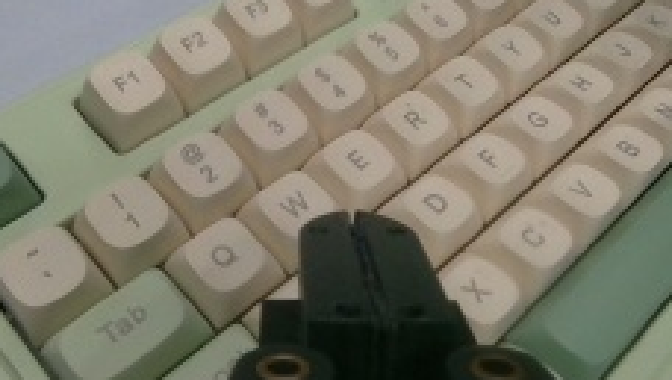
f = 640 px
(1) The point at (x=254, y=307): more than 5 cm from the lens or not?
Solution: yes
